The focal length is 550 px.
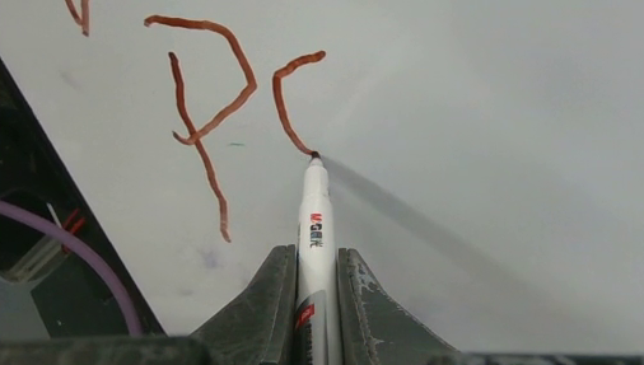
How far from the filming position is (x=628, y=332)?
0.665 ft

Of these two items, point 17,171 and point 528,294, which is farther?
point 17,171

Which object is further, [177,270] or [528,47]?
[177,270]

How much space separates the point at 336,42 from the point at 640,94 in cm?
8.8

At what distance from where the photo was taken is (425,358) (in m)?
0.08

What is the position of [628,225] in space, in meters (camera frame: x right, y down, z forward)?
(0.099, 0.014, 0.177)

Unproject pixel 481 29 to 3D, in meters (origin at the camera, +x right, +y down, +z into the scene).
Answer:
(0.045, -0.043, 0.154)

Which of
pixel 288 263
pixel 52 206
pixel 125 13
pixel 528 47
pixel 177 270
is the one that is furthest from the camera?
pixel 52 206

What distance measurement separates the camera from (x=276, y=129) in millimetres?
191

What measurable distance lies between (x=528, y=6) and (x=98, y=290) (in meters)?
0.33

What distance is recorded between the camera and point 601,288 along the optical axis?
194 millimetres

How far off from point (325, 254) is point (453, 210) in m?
0.07

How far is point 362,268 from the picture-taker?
124 millimetres

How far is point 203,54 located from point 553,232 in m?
0.13

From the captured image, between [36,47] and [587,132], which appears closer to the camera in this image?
[587,132]

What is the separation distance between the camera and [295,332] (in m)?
0.11

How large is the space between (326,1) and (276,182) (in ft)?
0.23

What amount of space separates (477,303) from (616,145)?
8.1cm

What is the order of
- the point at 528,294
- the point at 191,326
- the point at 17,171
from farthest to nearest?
the point at 17,171 > the point at 191,326 > the point at 528,294

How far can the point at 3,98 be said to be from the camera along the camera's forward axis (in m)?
0.29

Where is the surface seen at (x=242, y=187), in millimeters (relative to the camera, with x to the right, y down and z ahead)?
(-30, 2, 211)

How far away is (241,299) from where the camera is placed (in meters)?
0.10

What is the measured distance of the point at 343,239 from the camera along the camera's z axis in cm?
21.3
